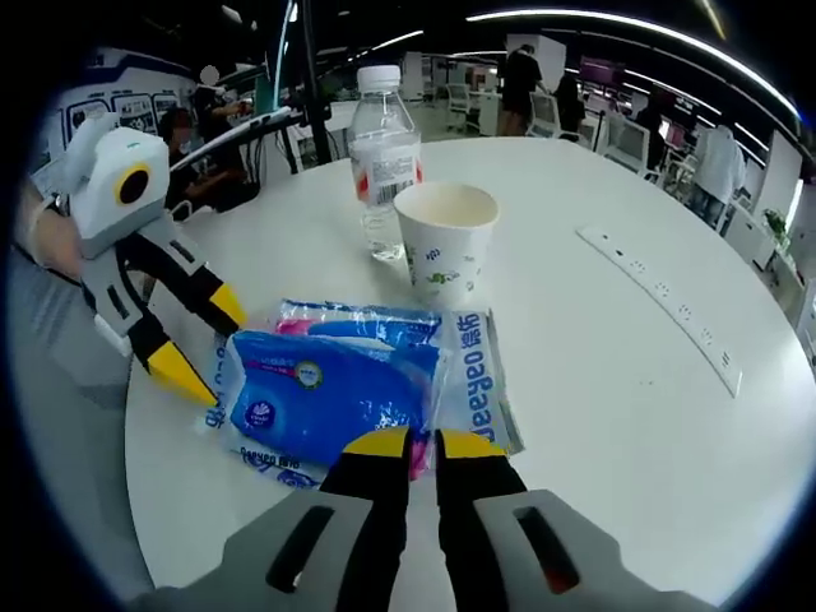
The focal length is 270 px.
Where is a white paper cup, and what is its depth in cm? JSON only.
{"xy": [446, 217], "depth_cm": 18.4}
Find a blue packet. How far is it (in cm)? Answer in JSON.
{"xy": [313, 394], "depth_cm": 13.2}
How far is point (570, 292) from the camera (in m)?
0.220
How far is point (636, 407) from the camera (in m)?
0.142
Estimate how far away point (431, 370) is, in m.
0.141
